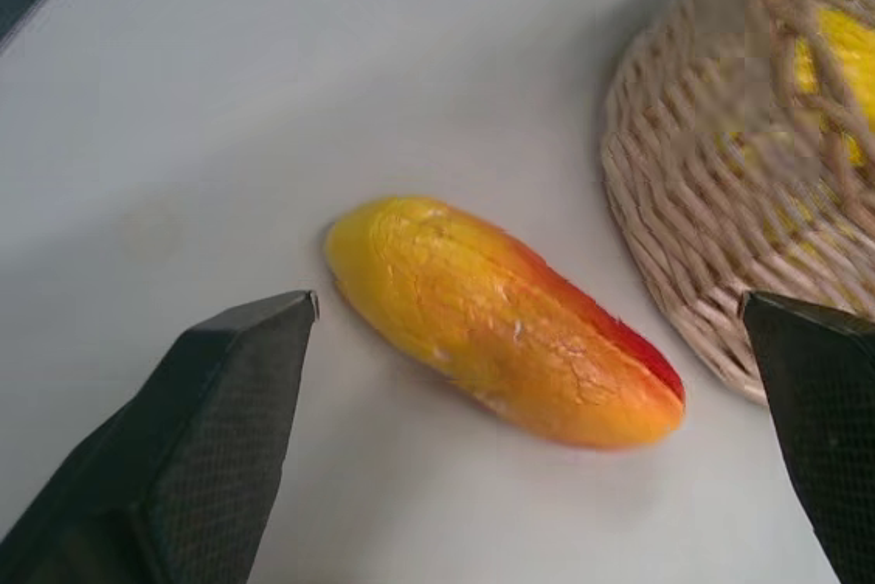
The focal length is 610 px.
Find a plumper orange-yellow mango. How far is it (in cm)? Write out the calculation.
Pixel: (442, 283)
Opposite edges: (342, 217), (667, 432)
Size in pixels = √((667 - 342)² + (432 - 217)²) = 390 px
Real size ≈ 10.7 cm
Distance = focal length × real size / size in pixels = 610 × 10.7 / 390 = 16.7 cm
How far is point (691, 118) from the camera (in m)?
0.198
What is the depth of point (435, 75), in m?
0.237
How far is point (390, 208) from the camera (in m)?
0.163
